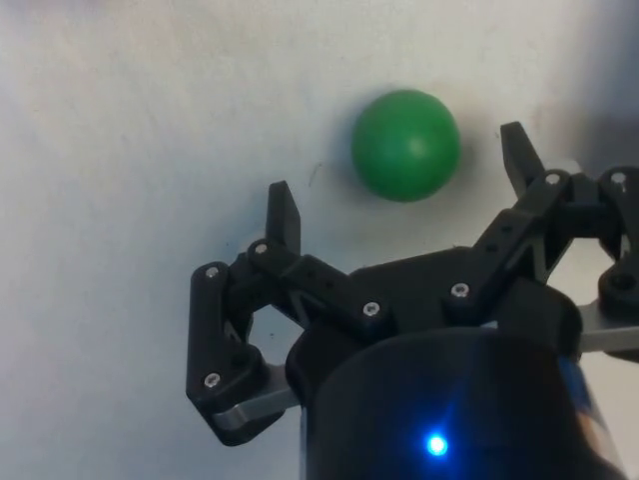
1. Would the small green ball go between two walls 0.75in apart?
No.
2. Give me the range from the camera to the small green ball.
9.0in.
3. How much is the distance from the white cloth at (120, 120) to the small green ball at (405, 144)?
4.8in.
